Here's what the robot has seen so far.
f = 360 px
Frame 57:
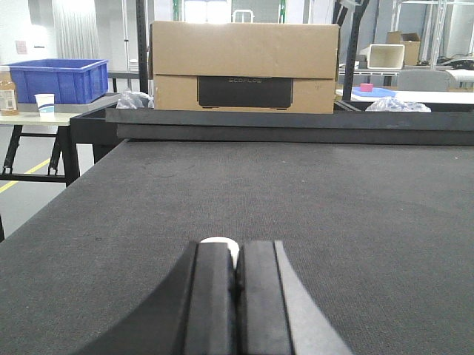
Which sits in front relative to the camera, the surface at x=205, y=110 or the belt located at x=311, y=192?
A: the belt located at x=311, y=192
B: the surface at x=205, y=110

A

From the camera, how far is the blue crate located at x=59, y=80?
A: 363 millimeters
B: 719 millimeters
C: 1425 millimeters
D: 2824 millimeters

C

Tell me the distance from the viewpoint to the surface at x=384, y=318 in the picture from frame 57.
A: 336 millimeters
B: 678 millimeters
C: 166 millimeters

A

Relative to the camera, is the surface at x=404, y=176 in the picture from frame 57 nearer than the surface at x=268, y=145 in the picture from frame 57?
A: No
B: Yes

B

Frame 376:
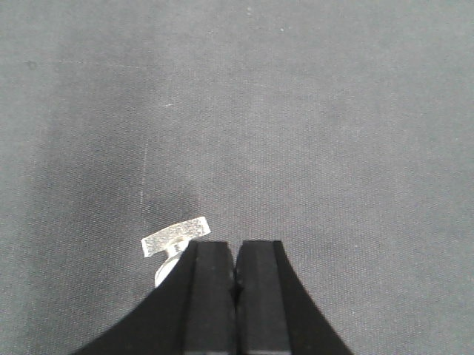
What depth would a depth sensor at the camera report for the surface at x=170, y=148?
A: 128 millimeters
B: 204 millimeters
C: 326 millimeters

C

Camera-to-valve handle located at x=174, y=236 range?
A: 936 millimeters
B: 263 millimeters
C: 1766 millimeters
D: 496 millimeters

B

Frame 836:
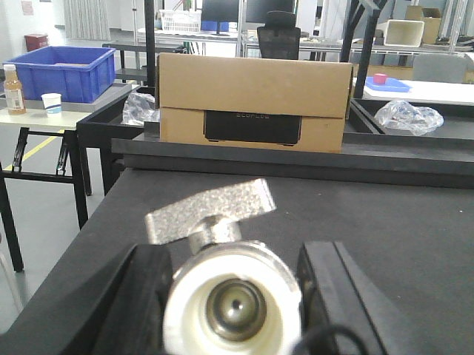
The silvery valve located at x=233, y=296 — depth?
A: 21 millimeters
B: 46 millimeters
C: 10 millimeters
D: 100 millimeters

D

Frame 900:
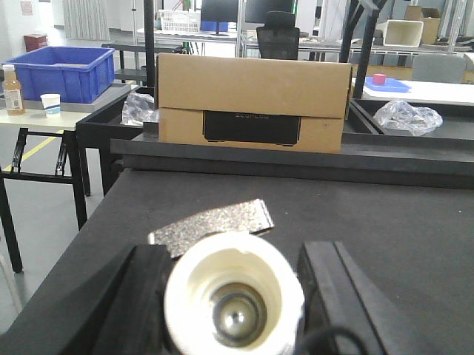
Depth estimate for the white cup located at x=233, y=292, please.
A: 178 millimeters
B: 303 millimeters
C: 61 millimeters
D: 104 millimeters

D

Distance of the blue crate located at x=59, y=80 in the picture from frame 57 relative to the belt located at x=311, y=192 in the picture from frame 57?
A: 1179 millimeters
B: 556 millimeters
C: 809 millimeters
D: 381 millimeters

A

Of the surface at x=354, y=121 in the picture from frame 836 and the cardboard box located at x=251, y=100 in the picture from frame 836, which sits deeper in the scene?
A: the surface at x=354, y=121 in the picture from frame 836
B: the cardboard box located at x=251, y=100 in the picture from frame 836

A

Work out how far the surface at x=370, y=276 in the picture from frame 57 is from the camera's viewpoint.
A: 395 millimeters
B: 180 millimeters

A

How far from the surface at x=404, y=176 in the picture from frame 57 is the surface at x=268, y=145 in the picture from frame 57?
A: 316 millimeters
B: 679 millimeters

A

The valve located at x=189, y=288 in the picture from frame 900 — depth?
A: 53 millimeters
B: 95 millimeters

B

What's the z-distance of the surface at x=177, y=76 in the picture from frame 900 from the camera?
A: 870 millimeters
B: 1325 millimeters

A

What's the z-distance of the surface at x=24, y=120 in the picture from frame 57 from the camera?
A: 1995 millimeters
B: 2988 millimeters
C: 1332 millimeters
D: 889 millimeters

C

